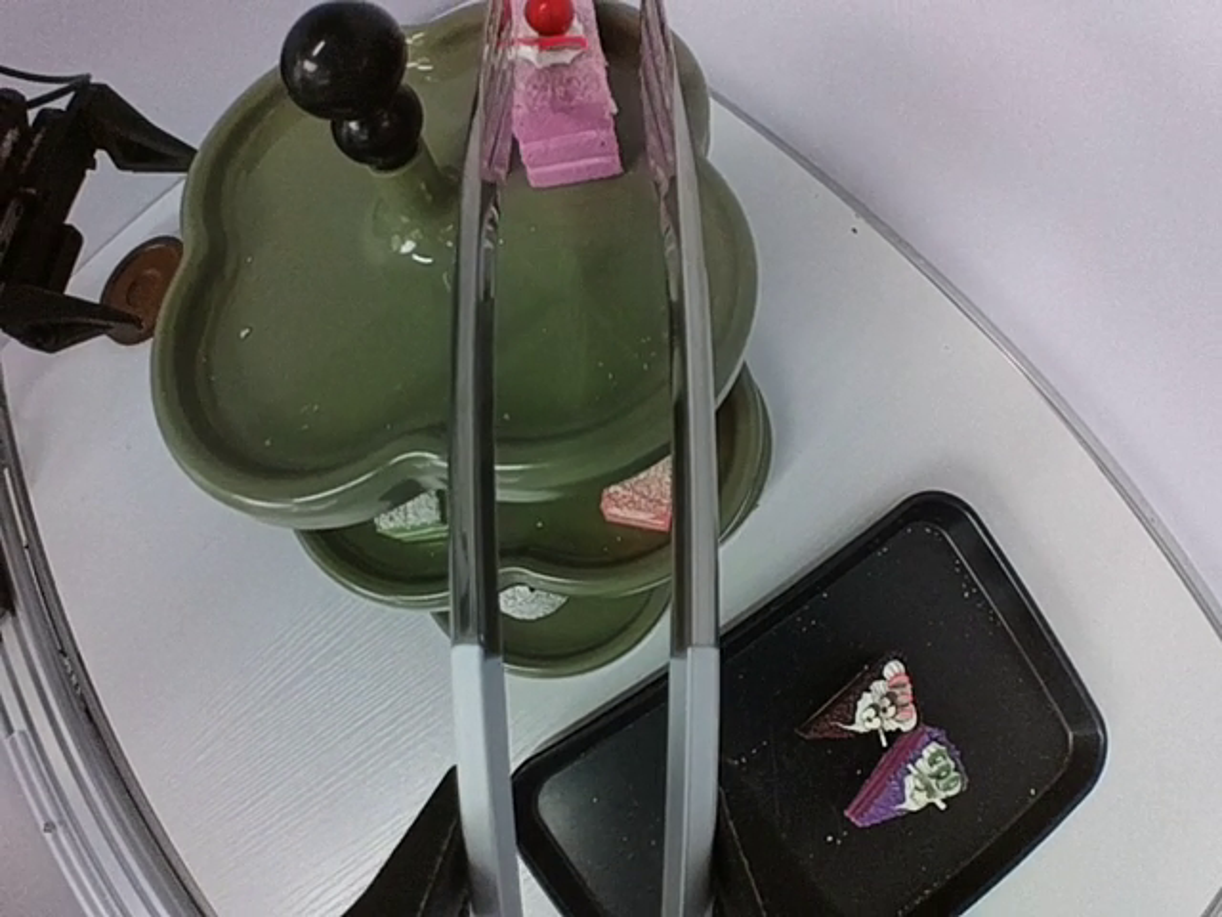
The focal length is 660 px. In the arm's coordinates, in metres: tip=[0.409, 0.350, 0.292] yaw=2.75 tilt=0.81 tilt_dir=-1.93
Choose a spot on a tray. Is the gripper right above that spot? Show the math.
Tray: pixel (923, 587)
Spot straight below the gripper: (613, 719)
Error right in the picture ≈ 0.200 m
Error up in the picture ≈ 0.066 m
Picture right, in the arm's axes = (cos(yaw), sin(yaw)) = (cos(2.75), sin(2.75)) = (-0.924, 0.382)
Picture up, in the arm's axes = (-sin(yaw), cos(yaw)) = (-0.382, -0.924)
Move = error right * picture right + error up * picture up = 0.200 * (-0.924, 0.382) + 0.066 * (-0.382, -0.924) = (-0.210, 0.015) m
Goal = tip + move = (0.409, 0.350) + (-0.210, 0.015) = (0.199, 0.365) m
Length of the move = sqrt((-0.210)^2 + 0.015^2) = 0.211 m
Lined up (within 0.02 m)? 0.211 >= 0.02, so no
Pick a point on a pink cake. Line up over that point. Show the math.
Pink cake: pixel (562, 90)
Spot straight below the gripper: (613, 719)
Error right in the picture ≈ -0.006 m
Error up in the picture ≈ 0.164 m
Picture right, in the arm's axes = (cos(yaw), sin(yaw)) = (cos(2.75), sin(2.75)) = (-0.924, 0.382)
Picture up, in the arm's axes = (-sin(yaw), cos(yaw)) = (-0.382, -0.924)
Move = error right * picture right + error up * picture up = -0.006 * (-0.924, 0.382) + 0.164 * (-0.382, -0.924) = (-0.057, -0.154) m
Goal = tip + move = (0.409, 0.350) + (-0.057, -0.154) = (0.352, 0.196) m
Length of the move = sqrt((-0.057)^2 + (-0.154)^2) = 0.164 m
Lined up to begin with (within 0.02 m)? 0.164 >= 0.02, so no
